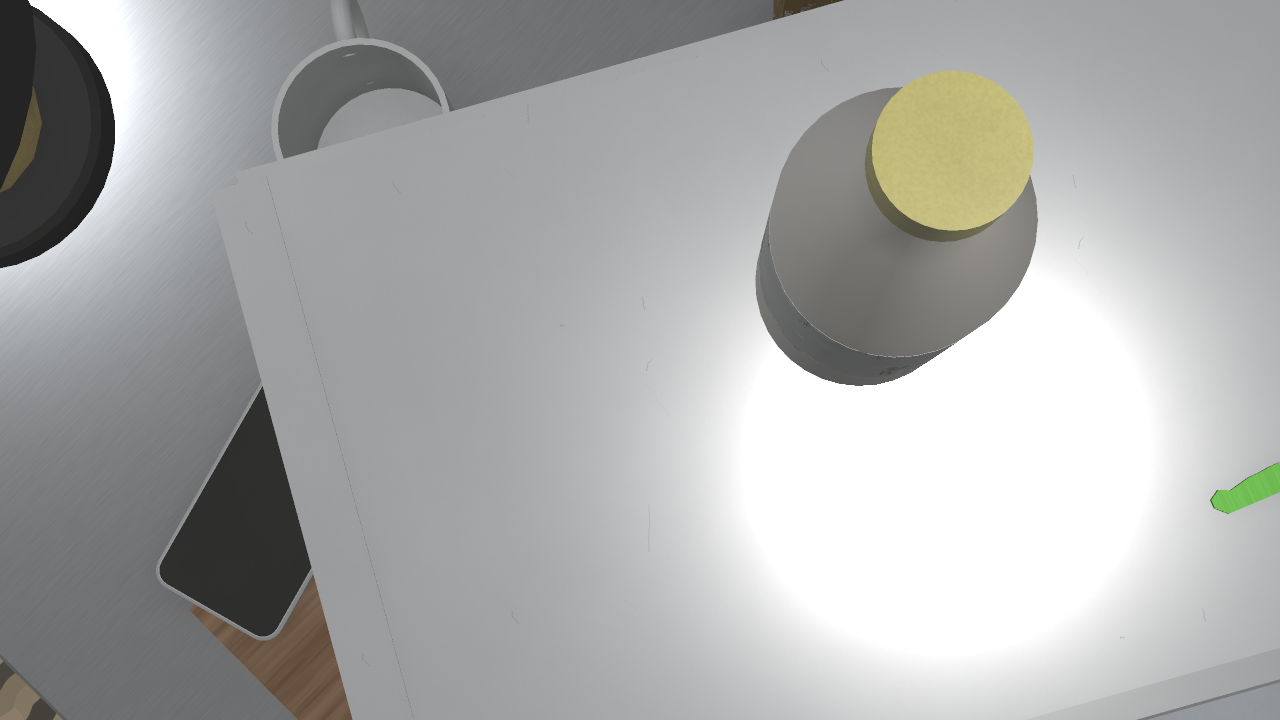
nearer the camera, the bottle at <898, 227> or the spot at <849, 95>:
The bottle at <898, 227>.
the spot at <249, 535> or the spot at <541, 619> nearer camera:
The spot at <541, 619>.
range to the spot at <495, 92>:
1135 mm.
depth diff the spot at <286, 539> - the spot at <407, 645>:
467 mm.
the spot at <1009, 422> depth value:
646 mm.
